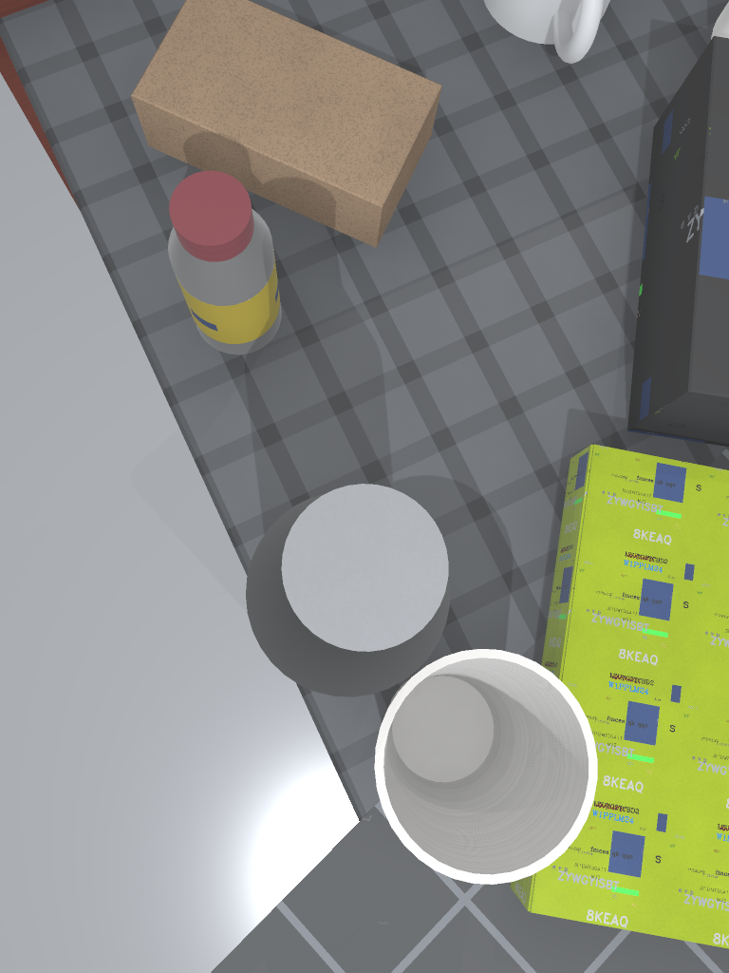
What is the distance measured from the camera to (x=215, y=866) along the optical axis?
1.141m

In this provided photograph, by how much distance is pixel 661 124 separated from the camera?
1.348ft

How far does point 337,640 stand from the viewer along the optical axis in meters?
0.141

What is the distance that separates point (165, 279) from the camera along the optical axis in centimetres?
39.5

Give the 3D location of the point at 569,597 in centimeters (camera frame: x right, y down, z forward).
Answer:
(8.9, 4.8, 34.8)

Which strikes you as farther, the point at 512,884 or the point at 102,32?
the point at 102,32

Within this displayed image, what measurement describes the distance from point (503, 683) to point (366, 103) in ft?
0.875

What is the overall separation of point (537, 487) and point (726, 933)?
0.200 m

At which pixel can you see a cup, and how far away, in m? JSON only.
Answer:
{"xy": [486, 766], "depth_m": 0.352}

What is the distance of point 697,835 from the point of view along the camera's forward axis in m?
0.330

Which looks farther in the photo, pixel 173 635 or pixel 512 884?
pixel 173 635

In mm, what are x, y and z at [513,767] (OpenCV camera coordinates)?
(61, 114, 327)

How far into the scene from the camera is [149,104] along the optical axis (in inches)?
14.46

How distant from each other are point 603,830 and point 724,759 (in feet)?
0.197

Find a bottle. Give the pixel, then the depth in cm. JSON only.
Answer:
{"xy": [224, 262], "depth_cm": 30.8}

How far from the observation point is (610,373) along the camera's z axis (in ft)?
1.305

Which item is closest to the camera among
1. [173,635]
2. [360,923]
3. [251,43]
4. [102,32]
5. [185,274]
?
[185,274]

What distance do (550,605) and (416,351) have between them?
13.8cm

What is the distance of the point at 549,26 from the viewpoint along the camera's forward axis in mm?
416
